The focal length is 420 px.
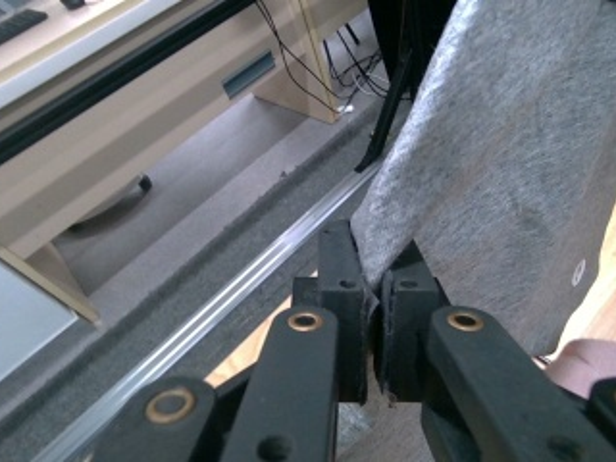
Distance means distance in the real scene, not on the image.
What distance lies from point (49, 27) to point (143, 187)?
76.4 cm

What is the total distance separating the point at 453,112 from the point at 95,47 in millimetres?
1169

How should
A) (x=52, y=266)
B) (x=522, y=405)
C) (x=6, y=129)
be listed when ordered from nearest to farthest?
(x=522, y=405) → (x=6, y=129) → (x=52, y=266)

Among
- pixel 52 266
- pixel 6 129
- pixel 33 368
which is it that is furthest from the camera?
pixel 52 266

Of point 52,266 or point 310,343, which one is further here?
point 52,266

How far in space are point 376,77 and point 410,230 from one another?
1866 mm

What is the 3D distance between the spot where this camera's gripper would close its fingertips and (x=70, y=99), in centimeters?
83.6

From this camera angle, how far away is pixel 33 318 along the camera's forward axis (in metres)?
1.228

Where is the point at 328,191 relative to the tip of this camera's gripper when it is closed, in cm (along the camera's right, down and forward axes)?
(5.8, -14.3, 132.9)

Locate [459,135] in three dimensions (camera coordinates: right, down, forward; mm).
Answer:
(34, -21, 93)

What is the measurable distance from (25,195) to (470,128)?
128.0 cm

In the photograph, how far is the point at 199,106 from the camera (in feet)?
4.315

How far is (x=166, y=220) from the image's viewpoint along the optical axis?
5.268 ft

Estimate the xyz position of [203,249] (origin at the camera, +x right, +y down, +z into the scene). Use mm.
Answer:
(-359, 63, 1442)

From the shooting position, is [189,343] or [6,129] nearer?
[6,129]

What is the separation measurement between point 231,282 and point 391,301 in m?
1.255

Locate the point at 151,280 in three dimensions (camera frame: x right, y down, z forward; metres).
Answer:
(-0.529, 0.166, 1.422)

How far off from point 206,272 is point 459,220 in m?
1.302

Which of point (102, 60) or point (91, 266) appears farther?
point (91, 266)

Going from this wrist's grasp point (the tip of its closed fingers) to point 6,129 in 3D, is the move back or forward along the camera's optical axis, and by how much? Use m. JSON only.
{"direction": "forward", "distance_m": 0.622}

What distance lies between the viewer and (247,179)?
1616 mm

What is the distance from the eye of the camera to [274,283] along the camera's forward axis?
1.269 metres

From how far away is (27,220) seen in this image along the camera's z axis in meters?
1.140

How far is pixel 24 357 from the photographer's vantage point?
126.0 centimetres

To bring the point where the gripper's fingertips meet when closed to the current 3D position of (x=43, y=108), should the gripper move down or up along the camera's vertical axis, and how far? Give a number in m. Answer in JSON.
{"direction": "up", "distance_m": 0.228}

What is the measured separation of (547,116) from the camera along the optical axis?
0.126 m

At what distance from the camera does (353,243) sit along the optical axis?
0.339 feet
